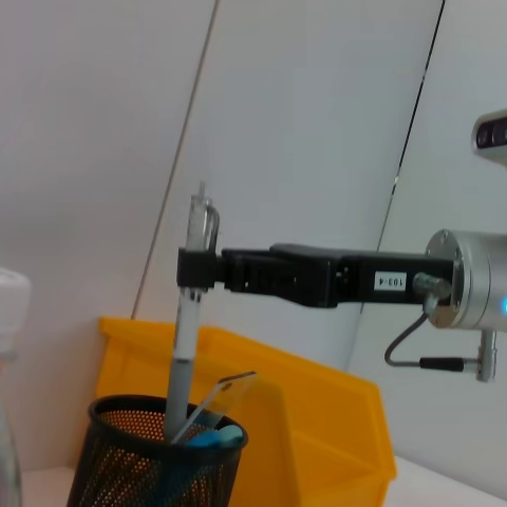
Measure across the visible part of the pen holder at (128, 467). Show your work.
Physical span ≈ 7.7 cm
Edges: (82, 451), (241, 451)
Span in the image = 241 - 82 = 159 px
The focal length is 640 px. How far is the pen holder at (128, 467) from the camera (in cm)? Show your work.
Distance = focal length × physical span / span in the image = 640 × 7.7 / 159 = 31.0 cm
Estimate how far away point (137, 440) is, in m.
0.300
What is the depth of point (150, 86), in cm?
50.2
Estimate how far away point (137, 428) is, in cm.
36.6
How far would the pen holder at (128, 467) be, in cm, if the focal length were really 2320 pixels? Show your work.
Distance = focal length × physical span / span in the image = 2320 × 7.7 / 159 = 112.4 cm
